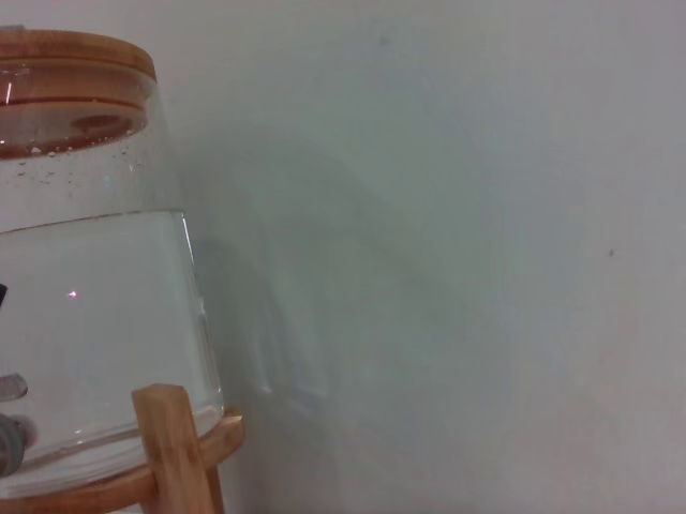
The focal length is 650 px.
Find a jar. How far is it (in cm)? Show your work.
Position in the image: (103, 313)
Edges: (111, 39), (111, 474)
Span in the image = 474 - 39 = 435 px
Actual span: about 22.6 cm
Distance = focal length * actual span / span in the image = 650 * 22.6 / 435 = 33.8 cm
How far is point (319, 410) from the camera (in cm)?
47.2
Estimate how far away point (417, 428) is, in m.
0.437
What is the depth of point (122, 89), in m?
0.360
